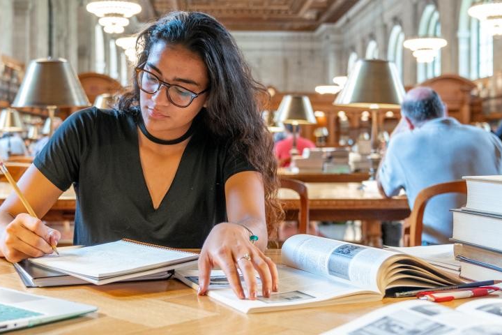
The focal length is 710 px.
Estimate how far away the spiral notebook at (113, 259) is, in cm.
135.3
